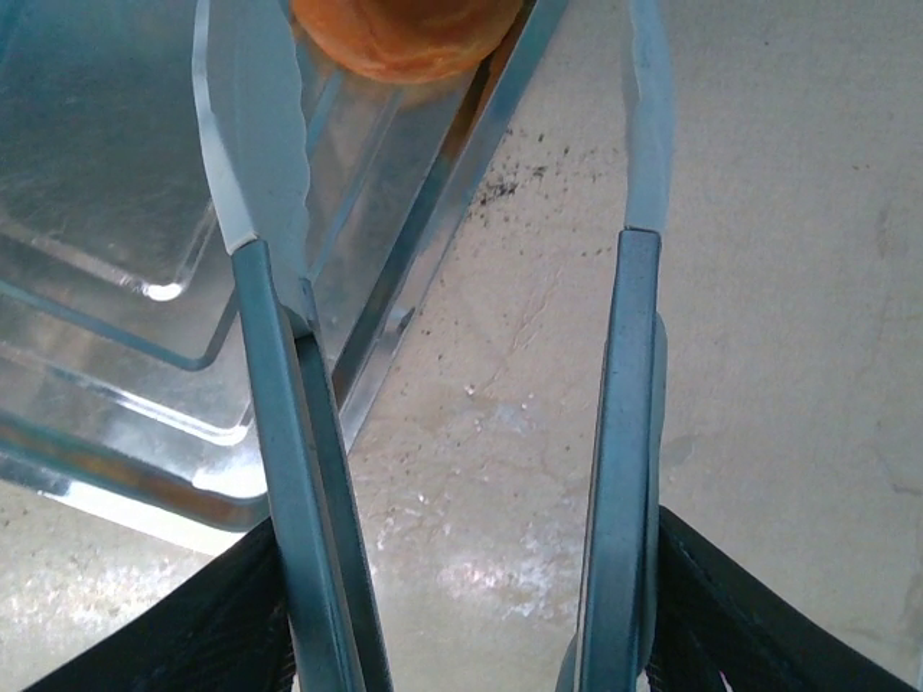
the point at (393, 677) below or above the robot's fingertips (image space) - below
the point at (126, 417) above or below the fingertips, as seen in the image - above
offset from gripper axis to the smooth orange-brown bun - 2.3 centimetres to the left; 7.5 centimetres up
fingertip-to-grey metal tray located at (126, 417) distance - 18.7 centimetres
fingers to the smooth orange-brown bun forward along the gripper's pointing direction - 13.8 centimetres
